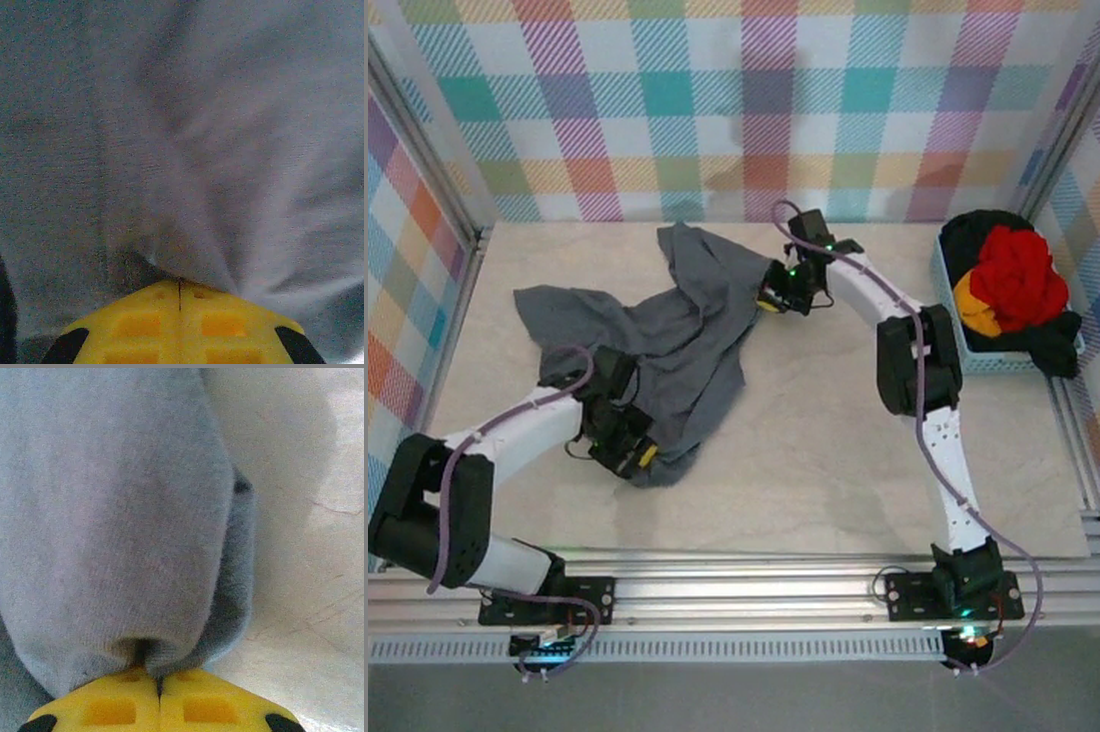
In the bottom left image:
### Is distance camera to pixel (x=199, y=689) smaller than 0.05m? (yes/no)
no

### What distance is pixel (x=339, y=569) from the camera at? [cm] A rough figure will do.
Close to 9cm.

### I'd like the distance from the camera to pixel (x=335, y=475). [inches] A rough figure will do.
I'd estimate 3in.

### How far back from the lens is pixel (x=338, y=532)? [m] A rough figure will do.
Around 0.08m.

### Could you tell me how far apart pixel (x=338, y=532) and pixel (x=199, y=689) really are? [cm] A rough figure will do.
My estimate is 5cm.

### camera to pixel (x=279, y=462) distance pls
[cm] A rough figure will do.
I'd estimate 9cm.

